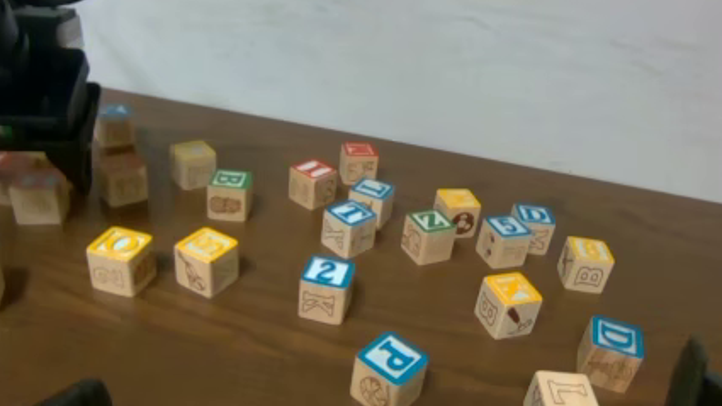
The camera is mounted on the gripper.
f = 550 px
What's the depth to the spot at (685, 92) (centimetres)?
55.0 centimetres
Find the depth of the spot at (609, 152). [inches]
23.4 inches
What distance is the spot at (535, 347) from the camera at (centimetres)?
36.0 centimetres
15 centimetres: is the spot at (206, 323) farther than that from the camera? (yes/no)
Yes
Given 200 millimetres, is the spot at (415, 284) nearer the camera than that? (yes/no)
No
